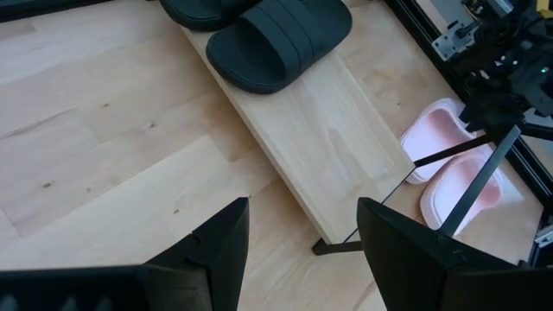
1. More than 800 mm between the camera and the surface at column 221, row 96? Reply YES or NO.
NO
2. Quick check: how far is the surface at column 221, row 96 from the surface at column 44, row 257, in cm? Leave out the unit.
25.0
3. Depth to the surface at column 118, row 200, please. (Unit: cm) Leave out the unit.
28.2
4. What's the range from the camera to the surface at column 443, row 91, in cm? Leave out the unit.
62.1
